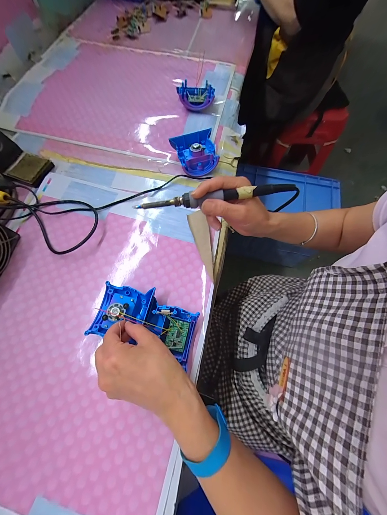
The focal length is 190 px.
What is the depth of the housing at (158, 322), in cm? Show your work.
Edge pixels: (100, 304), (192, 337)
True span across the view ~ 15.0 cm
Span in pixels = sqrt((192 - 100)**2 + (337 - 304)**2) = 98 px
Distance = focal length * true span / span in pixels = 190 * 15.0 / 98 = 29.1 cm
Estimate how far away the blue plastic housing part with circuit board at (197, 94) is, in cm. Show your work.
Edge pixels: (176, 91), (214, 91)
True span across the view ~ 9.2 cm
Span in pixels = 214 - 176 = 38 px
Distance = focal length * true span / span in pixels = 190 * 9.2 / 38 = 46.0 cm
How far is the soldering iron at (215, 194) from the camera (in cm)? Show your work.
Edge pixels: (136, 206), (297, 194)
True span across the view ~ 21.5 cm
Span in pixels = sqrt((297 - 136)**2 + (206 - 194)**2) = 161 px
Distance = focal length * true span / span in pixels = 190 * 21.5 / 161 = 25.4 cm
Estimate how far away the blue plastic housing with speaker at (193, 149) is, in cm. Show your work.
Edge pixels: (189, 133), (202, 176)
True span across the view ~ 9.9 cm
Span in pixels = sqrt((202 - 189)**2 + (176 - 133)**2) = 45 px
Distance = focal length * true span / span in pixels = 190 * 9.9 / 45 = 41.8 cm
